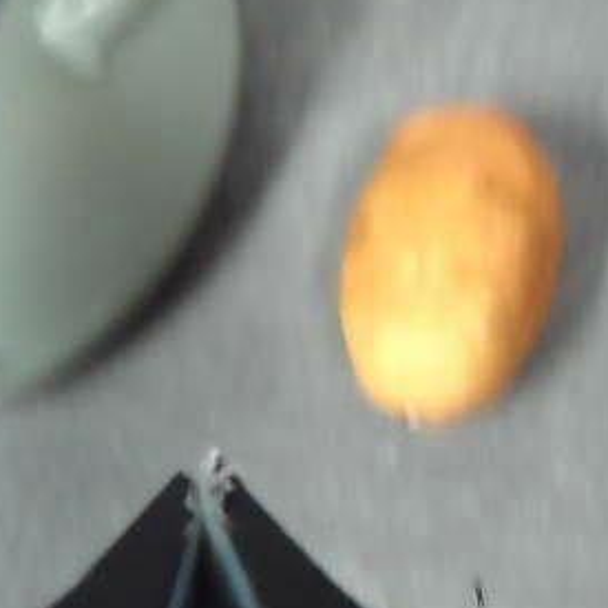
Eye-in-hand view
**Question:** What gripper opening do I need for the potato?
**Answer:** approx. 5.9 centimetres

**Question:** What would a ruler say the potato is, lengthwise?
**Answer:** approx. 9.4 centimetres

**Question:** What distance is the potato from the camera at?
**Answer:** approx. 26.1 centimetres

